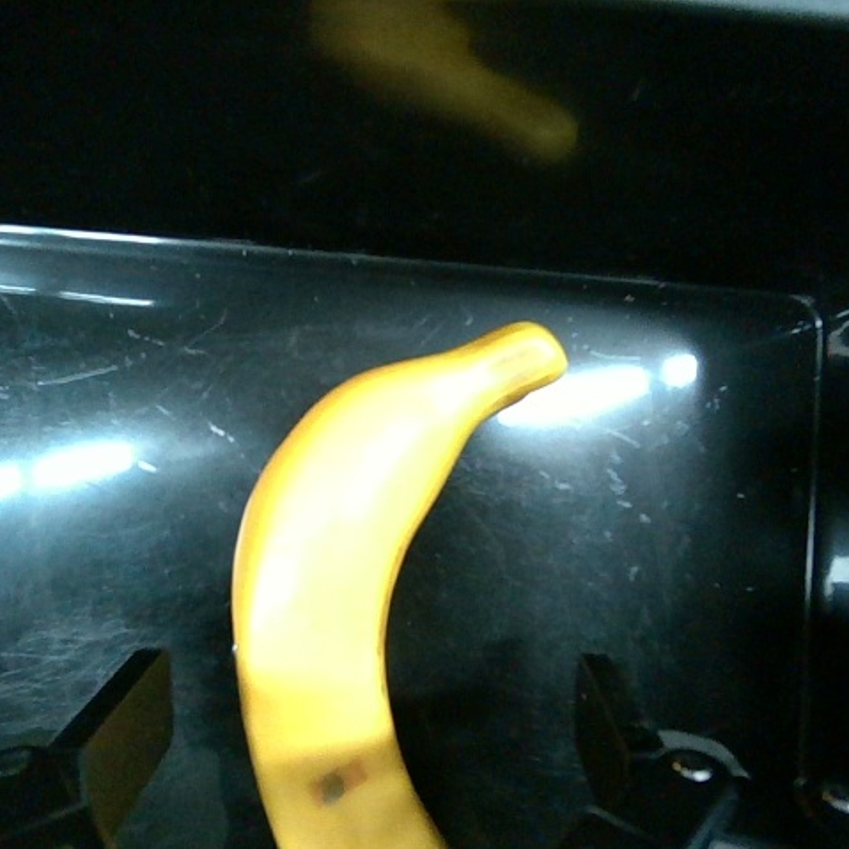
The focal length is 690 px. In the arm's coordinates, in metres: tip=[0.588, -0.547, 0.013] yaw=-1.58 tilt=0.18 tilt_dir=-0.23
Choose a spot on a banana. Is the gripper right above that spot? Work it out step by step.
Banana: pixel (346, 490)
Going straight down, the gripper lands at: (373, 691)
Error right in the picture ≈ -0.004 m
Error up in the picture ≈ 0.048 m
Picture right, in the arm's axes = (cos(yaw), sin(yaw)) = (cos(-1.58), sin(-1.58)) = (-0.009, -1.000)
Picture up, in the arm's axes = (-sin(yaw), cos(yaw)) = (1.000, -0.009)
Move = error right × picture right + error up × picture up = -0.004 × (-0.009, -1.000) + 0.048 × (1.000, -0.009) = (0.048, 0.004) m
Goal = tip + move = (0.588, -0.547) + (0.048, 0.004) = (0.636, -0.543) m
Length of the move = √(0.048² + 0.004²) = 0.048 m
Lined up (within 0.02 m)? 0.048 ≥ 0.02, so no
